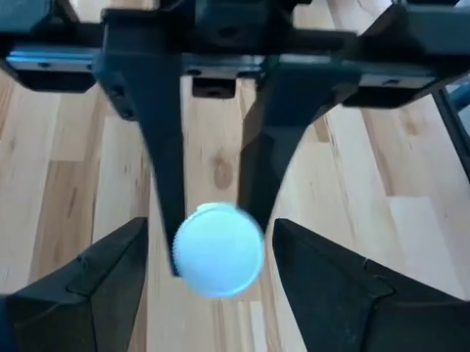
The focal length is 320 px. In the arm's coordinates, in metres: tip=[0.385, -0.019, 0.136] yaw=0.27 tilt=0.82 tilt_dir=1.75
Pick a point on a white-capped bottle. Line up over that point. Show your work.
White-capped bottle: at (217, 248)
Where the gripper would land: (217, 233)
Offset right in the picture ≈ -0.001 m
Offset up in the picture ≈ -0.006 m
Picture right, in the arm's axes = (cos(yaw), sin(yaw)) = (cos(0.27), sin(0.27)) = (0.964, 0.267)
Picture up, in the arm's axes = (-sin(yaw), cos(yaw)) = (-0.267, 0.964)
Move = offset right × picture right + offset up × picture up = -0.001 × (0.964, 0.267) + (-0.006) × (-0.267, 0.964) = (0.001, -0.006) m
New position = tip + move = (0.385, -0.019) + (0.001, -0.006) = (0.386, -0.025) m
Length of the move = √(0.001² + (-0.006)²) = 0.006 m
Lined up already (within 0.02 m)? 0.006 < 0.02, so yes
